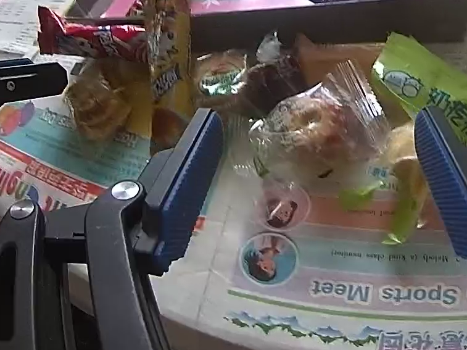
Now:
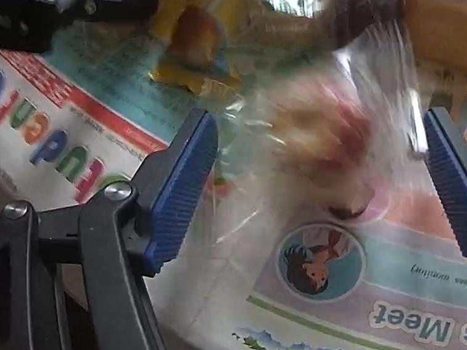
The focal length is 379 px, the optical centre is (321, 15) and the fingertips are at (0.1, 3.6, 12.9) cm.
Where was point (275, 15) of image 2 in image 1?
[213, 99]
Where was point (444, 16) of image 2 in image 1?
[325, 67]
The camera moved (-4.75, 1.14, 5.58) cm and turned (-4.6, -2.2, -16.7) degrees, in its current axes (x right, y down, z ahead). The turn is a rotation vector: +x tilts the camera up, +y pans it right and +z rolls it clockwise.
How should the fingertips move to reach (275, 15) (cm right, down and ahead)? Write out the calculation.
Same point in image 1: (213, 99)
Lens distortion: too large to triangulate
Depth ≈ 14.5 cm
Right of the camera = (x − centre x) × depth ÷ focal length = (275 − 321) × 14.5 ÷ 379 = -1.8 cm
Down from the camera = (y − centre y) × depth ÷ focal length = (15 − 15) × 14.5 ÷ 379 = 0.0 cm
Offset = (right, down, depth) − fingertips = (-1.8, 0.0, 14.5) − (0.1, 3.6, 12.9) = (-1.9, -3.6, 1.6) cm
Is that point where the fingertips would close? no
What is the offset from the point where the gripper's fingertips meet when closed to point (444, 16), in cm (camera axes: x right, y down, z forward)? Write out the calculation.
Same point in image 1: (325, 67)
Lens distortion: small
Corrected for the turn = (325, 67) rotated by (4.6, 2.2, 16.7) degrees = (329, 38)
Disparity in x = 329 − 444 = -115 px
Pixels from centre = 329 − 321 = 8 px
Depth = (focal length × move right − pixels from centre × move ahead) ÷ disparity = (379 × (-4.75) − 8 × 5.58) ÷ (-115) = (-1800.25 − 44.64) ÷ (-115) = -1844.89 ÷ (-115) = 16.0 cm
Right of the camera ≈ 5.4 cm
Down from the camera ≈ 0.0 cm
Offset = (right, down, depth) − fingertips = (5.4, 0.0, 16.0) − (0.1, 3.6, 12.9) = (5.3, -3.6, 3.1) cm
Is that point where the fingertips would close? no
